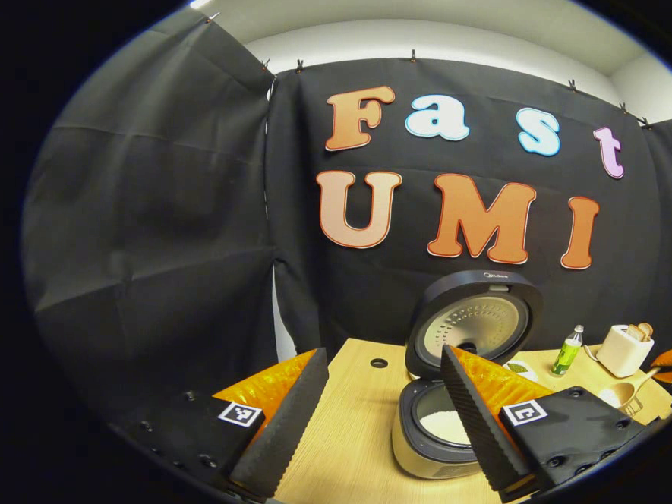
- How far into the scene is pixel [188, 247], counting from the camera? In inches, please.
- 25.4 in
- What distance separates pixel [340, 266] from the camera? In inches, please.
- 37.6 in
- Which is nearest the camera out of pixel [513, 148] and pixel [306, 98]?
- pixel [513, 148]
